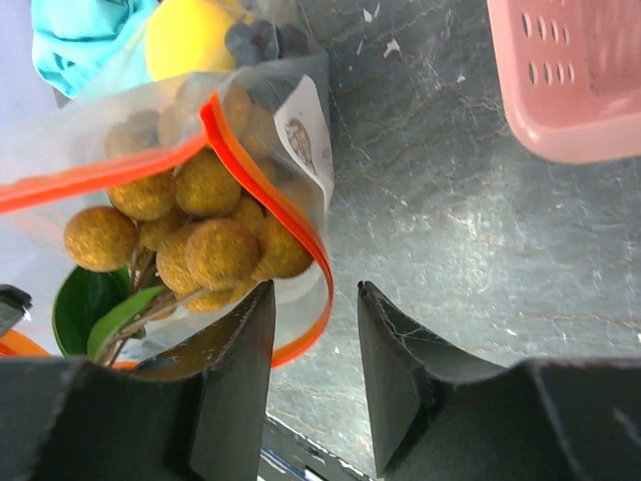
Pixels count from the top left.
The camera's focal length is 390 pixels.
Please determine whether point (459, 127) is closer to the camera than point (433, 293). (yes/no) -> Yes.
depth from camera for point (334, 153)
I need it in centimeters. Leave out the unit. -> 27.5
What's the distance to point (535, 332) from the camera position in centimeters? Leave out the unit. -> 21.7
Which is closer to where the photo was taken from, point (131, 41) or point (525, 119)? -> point (525, 119)
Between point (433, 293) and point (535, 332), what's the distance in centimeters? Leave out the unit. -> 6.2
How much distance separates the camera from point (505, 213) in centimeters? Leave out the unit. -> 20.9
